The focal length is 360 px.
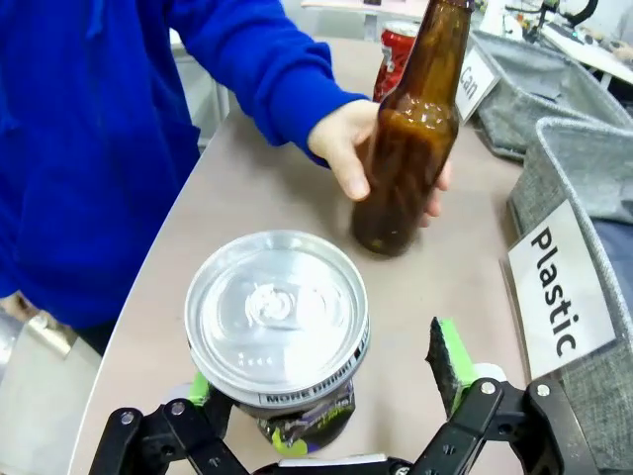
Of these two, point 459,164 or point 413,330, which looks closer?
point 413,330

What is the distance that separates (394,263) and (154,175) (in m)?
0.261

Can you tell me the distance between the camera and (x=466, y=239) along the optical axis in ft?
0.956

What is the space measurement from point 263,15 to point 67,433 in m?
1.250

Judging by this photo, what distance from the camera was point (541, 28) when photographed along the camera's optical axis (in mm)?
1397

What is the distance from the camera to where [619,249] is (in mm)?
282

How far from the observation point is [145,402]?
19.5 cm

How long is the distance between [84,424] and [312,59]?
0.333 m

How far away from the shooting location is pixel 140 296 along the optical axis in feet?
0.808

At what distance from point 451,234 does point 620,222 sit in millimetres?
236

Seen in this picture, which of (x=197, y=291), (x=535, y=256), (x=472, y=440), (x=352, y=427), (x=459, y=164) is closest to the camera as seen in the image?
(x=472, y=440)

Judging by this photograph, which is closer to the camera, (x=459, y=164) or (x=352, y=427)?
(x=352, y=427)

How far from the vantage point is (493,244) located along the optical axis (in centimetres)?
28.9

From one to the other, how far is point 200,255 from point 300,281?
7.37 inches

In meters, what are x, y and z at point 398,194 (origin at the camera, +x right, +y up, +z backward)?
(0.053, 0.031, -0.228)

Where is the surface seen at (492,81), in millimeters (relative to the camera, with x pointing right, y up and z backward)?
(209, 192, -362)

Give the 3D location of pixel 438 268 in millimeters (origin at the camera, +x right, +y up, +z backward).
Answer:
(96, -20, -272)

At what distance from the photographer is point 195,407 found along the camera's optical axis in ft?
0.307

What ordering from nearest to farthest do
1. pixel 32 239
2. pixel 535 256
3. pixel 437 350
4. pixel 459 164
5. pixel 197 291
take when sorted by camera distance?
pixel 197 291 < pixel 437 350 < pixel 535 256 < pixel 32 239 < pixel 459 164

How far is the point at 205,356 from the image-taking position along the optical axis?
0.094 metres

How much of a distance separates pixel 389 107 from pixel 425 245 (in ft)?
0.420

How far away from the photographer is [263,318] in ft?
0.328

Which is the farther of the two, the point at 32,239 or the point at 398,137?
the point at 32,239
